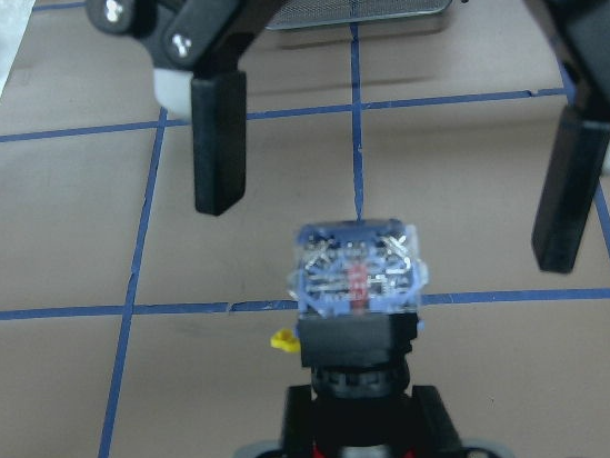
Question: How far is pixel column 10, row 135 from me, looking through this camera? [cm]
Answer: 66.4 cm

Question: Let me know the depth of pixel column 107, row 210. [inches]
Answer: 23.2 in

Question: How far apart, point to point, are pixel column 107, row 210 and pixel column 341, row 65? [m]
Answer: 0.325 m

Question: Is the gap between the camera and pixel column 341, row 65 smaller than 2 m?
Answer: yes

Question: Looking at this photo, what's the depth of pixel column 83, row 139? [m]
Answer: 0.642 m

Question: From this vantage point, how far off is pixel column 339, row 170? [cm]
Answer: 56.3 cm

